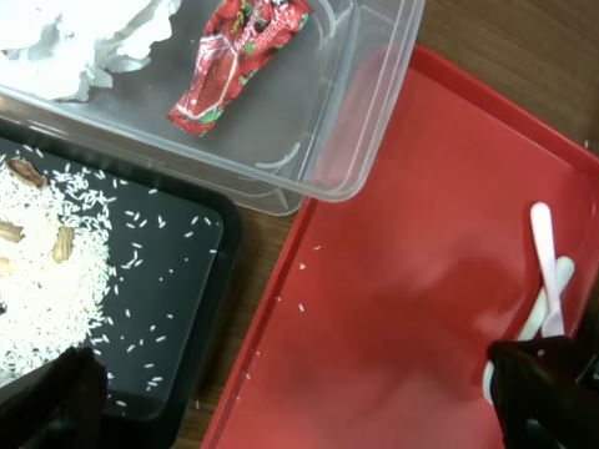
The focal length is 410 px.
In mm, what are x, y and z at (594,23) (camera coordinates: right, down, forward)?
(295, -201, 401)

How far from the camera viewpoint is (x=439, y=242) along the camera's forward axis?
0.355m

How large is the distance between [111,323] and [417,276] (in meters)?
0.245

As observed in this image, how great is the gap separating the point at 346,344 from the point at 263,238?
0.112 m

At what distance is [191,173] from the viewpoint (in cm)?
29.3

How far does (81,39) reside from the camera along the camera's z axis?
9.94 inches

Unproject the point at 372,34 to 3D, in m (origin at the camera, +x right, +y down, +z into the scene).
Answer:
(0.058, -0.152, 0.322)

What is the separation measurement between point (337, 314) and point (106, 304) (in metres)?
0.174

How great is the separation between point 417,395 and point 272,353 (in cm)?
13.9

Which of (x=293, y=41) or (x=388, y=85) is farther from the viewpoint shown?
(x=293, y=41)

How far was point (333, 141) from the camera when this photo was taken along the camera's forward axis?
31.0 cm

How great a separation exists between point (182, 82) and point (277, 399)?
0.252m

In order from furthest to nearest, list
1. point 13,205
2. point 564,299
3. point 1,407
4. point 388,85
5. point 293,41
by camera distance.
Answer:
point 564,299 > point 293,41 > point 13,205 > point 388,85 > point 1,407

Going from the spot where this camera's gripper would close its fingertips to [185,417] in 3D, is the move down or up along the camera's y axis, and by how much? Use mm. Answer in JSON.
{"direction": "down", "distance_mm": 105}

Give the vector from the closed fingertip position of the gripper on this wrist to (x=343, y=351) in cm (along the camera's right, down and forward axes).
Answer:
(3.8, 7.1, 23.9)

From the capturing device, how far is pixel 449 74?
341mm

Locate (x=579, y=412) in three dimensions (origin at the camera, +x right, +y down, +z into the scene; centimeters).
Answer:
(4.6, 3.1, 6.6)

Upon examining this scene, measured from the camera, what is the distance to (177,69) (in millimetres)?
292

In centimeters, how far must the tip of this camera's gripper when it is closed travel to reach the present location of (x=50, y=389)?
5.0

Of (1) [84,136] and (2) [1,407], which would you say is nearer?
(2) [1,407]

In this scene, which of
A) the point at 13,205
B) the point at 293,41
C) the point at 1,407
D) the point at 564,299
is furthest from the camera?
the point at 564,299

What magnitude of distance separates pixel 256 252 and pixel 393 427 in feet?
0.642

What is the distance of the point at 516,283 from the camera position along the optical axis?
0.378 meters

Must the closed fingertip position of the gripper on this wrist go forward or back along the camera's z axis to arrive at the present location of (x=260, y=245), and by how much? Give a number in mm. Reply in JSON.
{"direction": "forward", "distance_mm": 219}

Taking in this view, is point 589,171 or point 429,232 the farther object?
point 589,171

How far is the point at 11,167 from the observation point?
266 millimetres

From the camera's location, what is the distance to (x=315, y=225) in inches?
12.72
